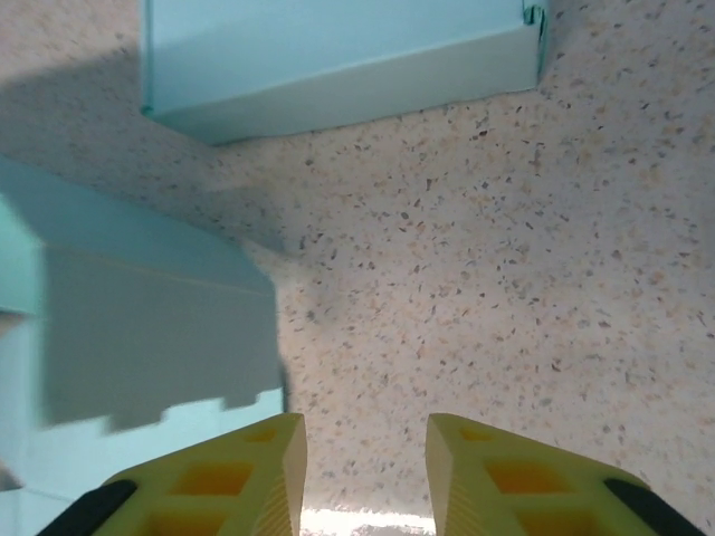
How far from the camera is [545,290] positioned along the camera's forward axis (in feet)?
0.519

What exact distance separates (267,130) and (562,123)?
0.392 feet

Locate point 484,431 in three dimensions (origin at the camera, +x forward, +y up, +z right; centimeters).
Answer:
(7.9, -2.9, 2.3)

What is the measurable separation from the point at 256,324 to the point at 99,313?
7.2 cm

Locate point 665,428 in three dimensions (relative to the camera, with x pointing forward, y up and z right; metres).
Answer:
(0.144, -0.052, 0.102)

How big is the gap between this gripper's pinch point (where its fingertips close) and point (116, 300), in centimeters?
7.2

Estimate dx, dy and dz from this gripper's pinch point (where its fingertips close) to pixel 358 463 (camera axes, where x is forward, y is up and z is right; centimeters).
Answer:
(8.9, -4.5, -0.2)

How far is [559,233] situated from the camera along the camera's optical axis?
157 mm

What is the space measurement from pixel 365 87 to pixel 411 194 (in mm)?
45

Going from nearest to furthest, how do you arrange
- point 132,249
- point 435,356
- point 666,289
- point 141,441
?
point 132,249 < point 666,289 < point 435,356 < point 141,441

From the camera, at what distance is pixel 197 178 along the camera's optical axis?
0.217 metres

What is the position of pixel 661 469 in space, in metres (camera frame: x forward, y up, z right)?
(0.143, -0.065, 0.100)

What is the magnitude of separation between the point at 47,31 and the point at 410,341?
284 mm

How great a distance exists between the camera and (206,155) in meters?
0.215

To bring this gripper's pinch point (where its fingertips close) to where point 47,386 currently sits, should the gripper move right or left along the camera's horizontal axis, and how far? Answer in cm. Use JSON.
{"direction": "left", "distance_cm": 6.9}

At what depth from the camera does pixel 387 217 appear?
0.181 m

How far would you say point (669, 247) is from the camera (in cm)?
14.5

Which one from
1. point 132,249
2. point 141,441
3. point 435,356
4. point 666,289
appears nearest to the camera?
point 132,249

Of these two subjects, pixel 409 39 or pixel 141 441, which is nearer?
pixel 409 39

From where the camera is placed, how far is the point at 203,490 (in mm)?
72

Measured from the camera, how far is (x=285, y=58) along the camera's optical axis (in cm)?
15.2

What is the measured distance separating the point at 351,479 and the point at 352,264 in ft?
0.297

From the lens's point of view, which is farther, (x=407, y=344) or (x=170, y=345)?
(x=407, y=344)

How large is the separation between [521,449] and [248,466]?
0.044m

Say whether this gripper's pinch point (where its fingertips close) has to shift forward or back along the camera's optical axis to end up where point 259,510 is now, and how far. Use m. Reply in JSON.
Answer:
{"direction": "back", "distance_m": 0.036}

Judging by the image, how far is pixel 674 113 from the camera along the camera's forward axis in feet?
0.477
